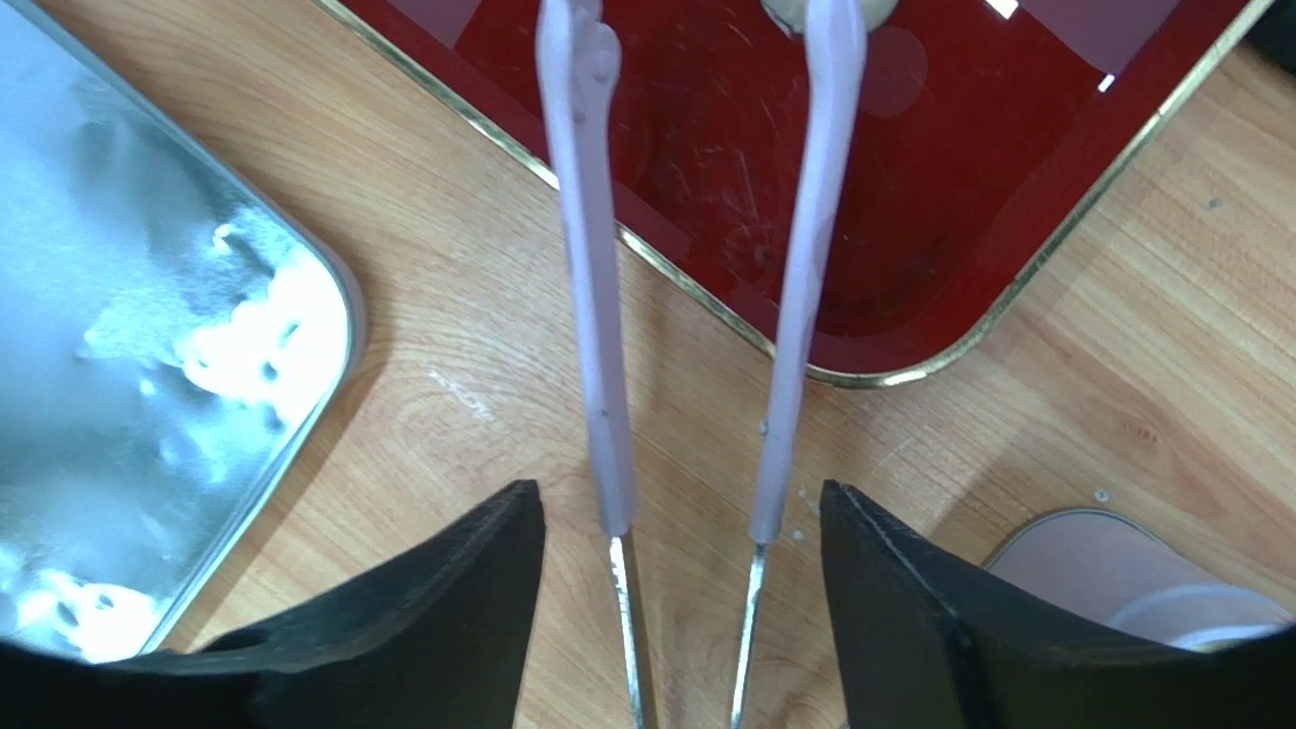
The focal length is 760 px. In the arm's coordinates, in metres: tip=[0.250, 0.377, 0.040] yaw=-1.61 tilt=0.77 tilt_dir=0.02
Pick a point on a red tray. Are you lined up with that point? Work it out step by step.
Red tray: pixel (1021, 95)
Where the gripper would land if it went straight down: (685, 482)
Gap right in the picture ≈ 0.069 m
Gap up in the picture ≈ 0.082 m
Picture right, in the arm's axes = (cos(yaw), sin(yaw)) = (cos(-1.61), sin(-1.61)) = (-0.039, -0.999)
Picture up, in the arm's axes = (-sin(yaw), cos(yaw)) = (0.999, -0.039)
Move = gap right × picture right + gap up × picture up = 0.069 × (-0.039, -0.999) + 0.082 × (0.999, -0.039) = (0.079, -0.072) m
Target = tip + move = (0.250, 0.377) + (0.079, -0.072) = (0.329, 0.305) m
Distance to move = √(0.079² + (-0.072)²) = 0.107 m
Lined up (within 0.02 m)? 0.107 ≥ 0.02, so no
